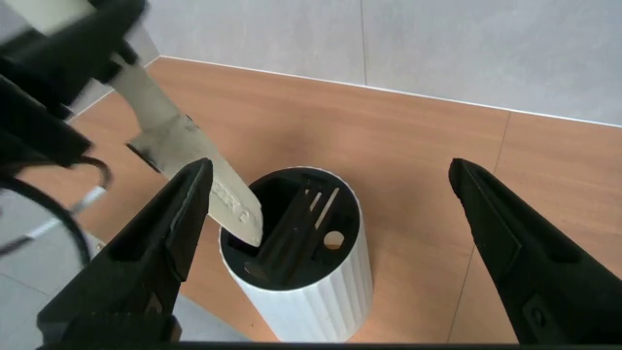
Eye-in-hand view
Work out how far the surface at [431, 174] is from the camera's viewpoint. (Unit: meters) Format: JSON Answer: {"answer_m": 0.589}
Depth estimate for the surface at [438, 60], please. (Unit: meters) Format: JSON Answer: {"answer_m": 0.615}
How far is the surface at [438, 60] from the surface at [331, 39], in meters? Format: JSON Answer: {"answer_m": 0.236}
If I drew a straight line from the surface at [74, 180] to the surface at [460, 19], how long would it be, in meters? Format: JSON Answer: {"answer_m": 0.963}
